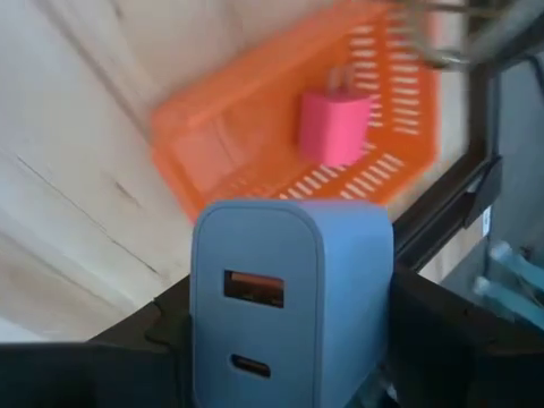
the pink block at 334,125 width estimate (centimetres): 4.0
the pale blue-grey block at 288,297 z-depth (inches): 2.6
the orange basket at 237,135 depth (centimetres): 20.7
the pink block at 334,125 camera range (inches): 8.1
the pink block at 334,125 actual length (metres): 0.060
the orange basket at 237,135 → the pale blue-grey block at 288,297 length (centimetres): 15.3
